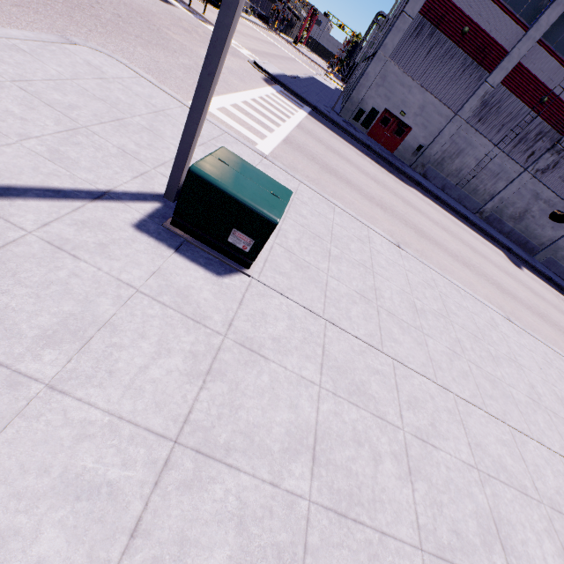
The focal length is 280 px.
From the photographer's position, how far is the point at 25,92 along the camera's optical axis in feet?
15.0

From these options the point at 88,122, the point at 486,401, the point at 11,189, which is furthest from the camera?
the point at 486,401

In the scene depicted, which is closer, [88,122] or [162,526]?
[162,526]

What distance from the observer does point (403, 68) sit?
21.9 m

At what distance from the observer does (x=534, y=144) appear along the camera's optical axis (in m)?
23.2

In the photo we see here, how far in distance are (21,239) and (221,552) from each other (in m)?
3.47

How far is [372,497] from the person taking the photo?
3059 mm

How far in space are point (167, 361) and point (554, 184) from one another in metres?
34.4

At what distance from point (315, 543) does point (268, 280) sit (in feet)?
10.4

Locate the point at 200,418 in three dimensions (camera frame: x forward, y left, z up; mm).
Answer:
(2705, 782, -1306)

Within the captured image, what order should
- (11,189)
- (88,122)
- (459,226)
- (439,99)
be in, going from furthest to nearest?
(439,99), (459,226), (88,122), (11,189)

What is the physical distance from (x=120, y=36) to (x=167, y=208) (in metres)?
9.56

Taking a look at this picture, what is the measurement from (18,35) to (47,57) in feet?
2.16

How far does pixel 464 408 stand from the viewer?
5.04 metres

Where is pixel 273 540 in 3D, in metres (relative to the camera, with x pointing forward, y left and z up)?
(2.37, 0.07, -2.17)

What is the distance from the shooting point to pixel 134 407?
2486 mm

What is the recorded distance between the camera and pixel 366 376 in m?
4.27

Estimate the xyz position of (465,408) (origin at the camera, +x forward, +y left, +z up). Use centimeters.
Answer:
(506, -330, -227)

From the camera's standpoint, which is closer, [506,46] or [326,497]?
[326,497]

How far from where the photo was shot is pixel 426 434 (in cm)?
411

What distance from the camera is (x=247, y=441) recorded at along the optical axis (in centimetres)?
279

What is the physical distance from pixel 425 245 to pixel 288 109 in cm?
1083

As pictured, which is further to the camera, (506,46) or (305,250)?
(506,46)
